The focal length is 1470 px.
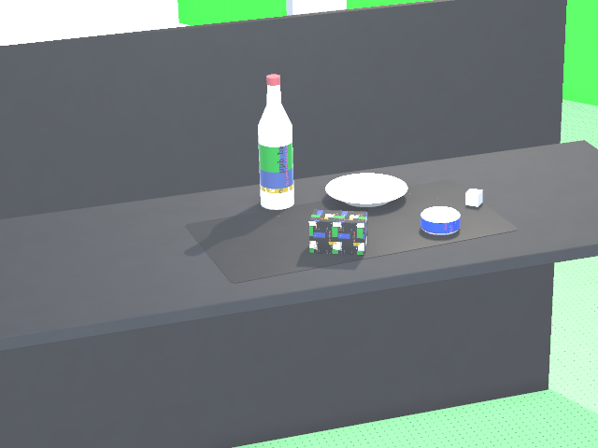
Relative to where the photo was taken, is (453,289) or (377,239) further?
(453,289)

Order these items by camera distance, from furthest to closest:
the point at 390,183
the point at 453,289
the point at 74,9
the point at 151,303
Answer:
1. the point at 74,9
2. the point at 453,289
3. the point at 390,183
4. the point at 151,303

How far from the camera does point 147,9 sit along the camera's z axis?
24.670ft

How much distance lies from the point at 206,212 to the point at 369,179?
1.296 ft

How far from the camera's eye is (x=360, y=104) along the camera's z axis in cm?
362.1

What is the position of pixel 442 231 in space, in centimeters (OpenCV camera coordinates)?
(30.6, 1.7, 314.5)

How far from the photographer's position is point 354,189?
3392 millimetres

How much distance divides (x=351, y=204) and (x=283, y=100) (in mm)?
391

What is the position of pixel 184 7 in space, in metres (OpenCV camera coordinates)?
(-0.596, -1.127, 7.673)

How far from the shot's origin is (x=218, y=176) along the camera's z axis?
3582 millimetres

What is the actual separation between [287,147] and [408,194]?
1.036 feet

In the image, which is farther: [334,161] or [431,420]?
[431,420]

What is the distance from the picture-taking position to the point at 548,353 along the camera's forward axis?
4.08 metres

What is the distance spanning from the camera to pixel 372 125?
3.65 meters

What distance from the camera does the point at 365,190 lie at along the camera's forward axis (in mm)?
3385

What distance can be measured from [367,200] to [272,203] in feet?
0.71

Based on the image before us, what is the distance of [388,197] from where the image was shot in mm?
3345

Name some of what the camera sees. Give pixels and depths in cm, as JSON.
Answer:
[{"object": "bottle", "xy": [276, 151], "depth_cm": 325.0}, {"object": "cube", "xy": [474, 197], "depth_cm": 328.7}]
